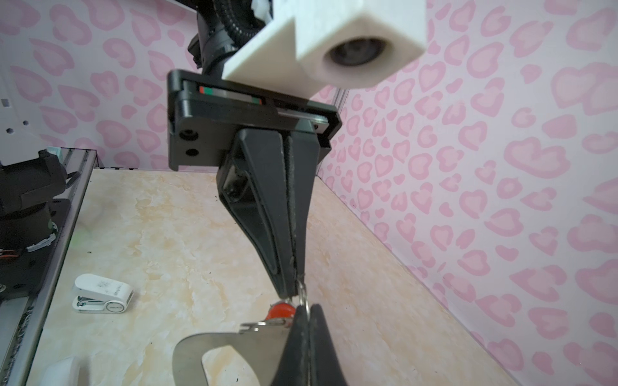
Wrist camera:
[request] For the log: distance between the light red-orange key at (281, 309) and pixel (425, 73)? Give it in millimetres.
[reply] 724 millimeters.
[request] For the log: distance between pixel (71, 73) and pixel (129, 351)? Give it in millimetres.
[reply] 585 millimeters.
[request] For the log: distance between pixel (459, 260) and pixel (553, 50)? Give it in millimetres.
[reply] 451 millimeters.
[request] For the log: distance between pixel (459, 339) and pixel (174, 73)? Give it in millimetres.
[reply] 653 millimeters.
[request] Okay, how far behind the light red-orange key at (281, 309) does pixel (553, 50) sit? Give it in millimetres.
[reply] 314 millimeters.
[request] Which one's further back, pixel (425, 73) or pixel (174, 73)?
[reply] Pixel (425, 73).
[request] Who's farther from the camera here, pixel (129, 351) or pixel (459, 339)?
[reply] Pixel (459, 339).
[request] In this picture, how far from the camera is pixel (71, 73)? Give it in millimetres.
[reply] 492 millimeters.
